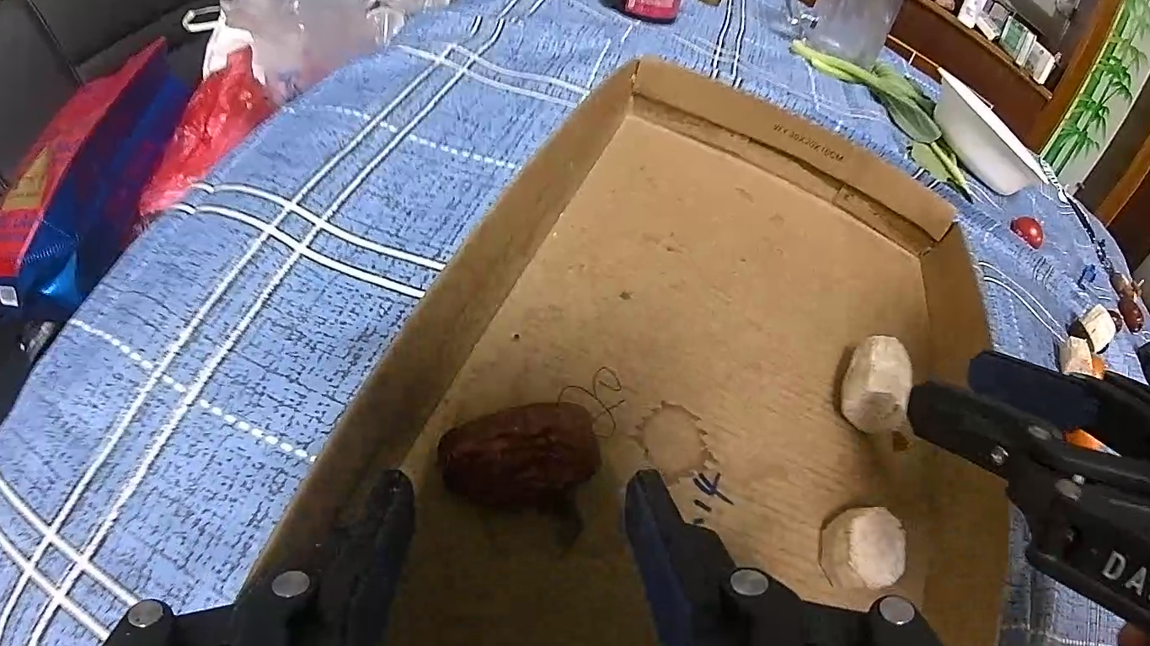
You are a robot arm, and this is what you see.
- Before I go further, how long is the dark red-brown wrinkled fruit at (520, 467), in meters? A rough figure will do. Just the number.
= 0.04
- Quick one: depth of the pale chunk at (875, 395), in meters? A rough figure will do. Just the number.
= 0.15
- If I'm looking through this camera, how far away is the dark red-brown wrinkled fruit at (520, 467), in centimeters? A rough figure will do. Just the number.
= 14
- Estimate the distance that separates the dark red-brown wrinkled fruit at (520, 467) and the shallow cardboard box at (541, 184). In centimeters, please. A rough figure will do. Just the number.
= 11
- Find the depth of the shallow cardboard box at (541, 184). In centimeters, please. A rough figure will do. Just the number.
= 19
